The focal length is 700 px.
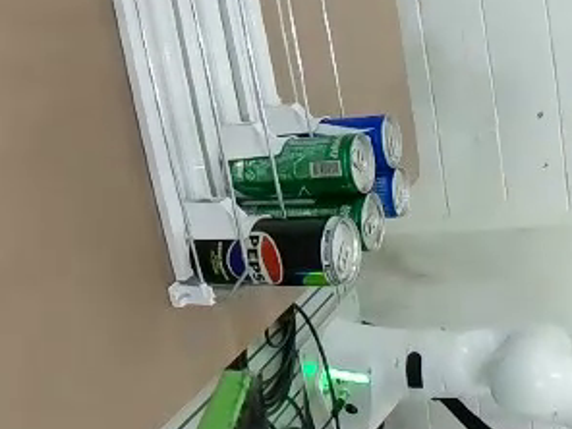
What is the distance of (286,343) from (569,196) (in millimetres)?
1204

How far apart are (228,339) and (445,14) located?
5.048ft

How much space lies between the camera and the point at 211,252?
574 mm

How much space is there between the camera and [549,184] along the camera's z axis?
1.916m

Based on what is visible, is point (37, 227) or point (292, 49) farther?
point (292, 49)

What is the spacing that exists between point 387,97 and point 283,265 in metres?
0.562

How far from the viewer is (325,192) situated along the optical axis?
1.953ft

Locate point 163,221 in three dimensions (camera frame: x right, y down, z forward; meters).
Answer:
(-0.102, 0.006, 0.574)

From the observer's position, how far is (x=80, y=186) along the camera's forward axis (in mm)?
496

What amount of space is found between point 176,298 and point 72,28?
0.236 metres

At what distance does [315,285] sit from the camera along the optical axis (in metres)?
0.541

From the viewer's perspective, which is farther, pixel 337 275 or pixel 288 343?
pixel 288 343

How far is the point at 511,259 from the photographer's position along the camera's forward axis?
6.649 feet

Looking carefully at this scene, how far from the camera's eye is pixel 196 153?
0.604m

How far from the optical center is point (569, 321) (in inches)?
77.25

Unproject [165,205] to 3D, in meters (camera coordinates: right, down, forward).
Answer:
(-0.099, -0.006, 0.570)

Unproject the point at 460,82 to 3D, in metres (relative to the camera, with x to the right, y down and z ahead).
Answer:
(0.509, -0.385, 1.974)

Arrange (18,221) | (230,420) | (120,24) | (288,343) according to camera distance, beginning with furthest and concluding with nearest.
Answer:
(288,343) → (120,24) → (18,221) → (230,420)

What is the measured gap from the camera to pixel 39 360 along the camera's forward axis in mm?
455

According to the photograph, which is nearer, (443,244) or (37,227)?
(37,227)

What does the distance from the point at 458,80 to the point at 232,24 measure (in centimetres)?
144.0

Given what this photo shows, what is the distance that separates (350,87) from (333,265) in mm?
445

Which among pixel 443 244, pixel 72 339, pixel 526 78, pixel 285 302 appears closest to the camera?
pixel 72 339
